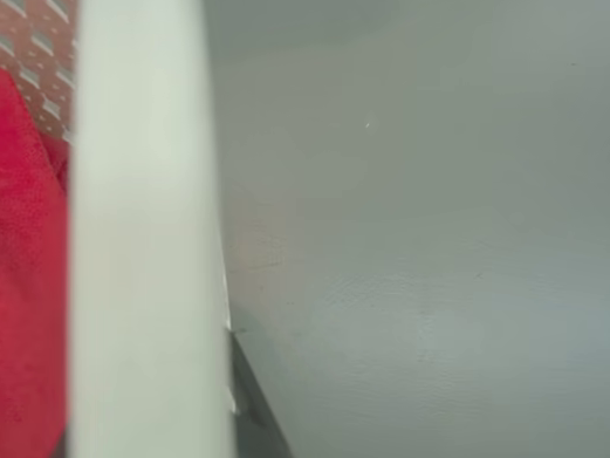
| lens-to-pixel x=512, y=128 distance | 15.7 inches. |
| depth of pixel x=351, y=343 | 14.4 inches. |
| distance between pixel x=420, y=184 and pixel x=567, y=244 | 3.6 inches. |
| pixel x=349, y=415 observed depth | 13.9 inches. |
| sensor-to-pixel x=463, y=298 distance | 14.5 inches. |
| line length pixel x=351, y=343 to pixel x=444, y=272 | 2.8 inches. |
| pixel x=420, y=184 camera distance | 15.4 inches. |
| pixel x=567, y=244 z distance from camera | 14.7 inches. |
